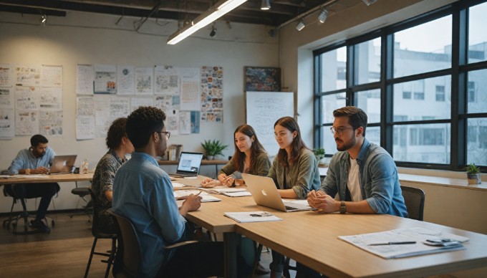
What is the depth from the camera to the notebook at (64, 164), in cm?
575.8
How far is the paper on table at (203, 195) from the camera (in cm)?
335.7
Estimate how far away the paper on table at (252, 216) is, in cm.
242.2
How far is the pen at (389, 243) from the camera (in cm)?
177.6
